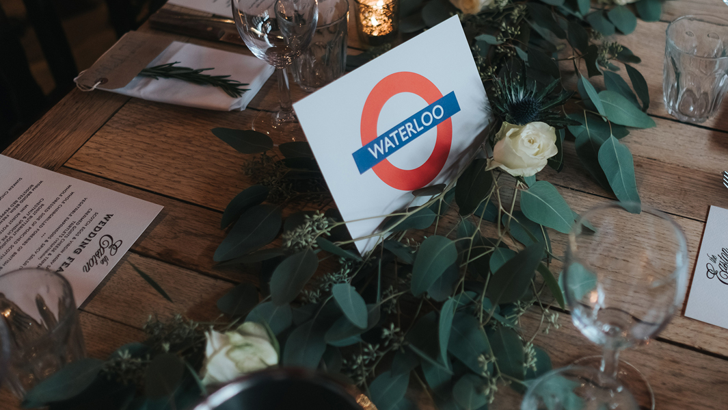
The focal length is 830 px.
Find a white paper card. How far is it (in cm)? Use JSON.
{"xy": [397, 125], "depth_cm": 63.2}
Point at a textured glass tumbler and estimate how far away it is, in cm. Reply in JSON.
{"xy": [700, 65], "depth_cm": 71.9}
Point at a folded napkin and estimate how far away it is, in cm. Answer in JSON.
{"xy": [201, 92], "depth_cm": 78.6}
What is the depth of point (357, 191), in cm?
61.8
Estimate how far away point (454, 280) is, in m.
0.60
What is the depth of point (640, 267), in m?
0.59
